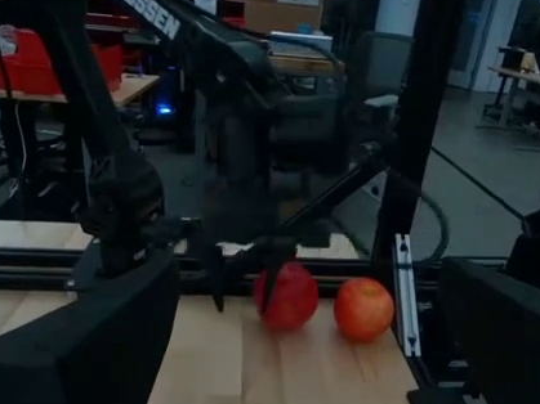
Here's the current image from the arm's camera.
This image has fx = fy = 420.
Which way is the red apple seen at (364, 304) from the fingertips, left or right, and how far? In centimetres, please. Number only. Positive means left.
-8.9
Would the hand remain short of the red apple seen at (364, 304) following a 50 cm forward move along its axis? Return a boolean.
false
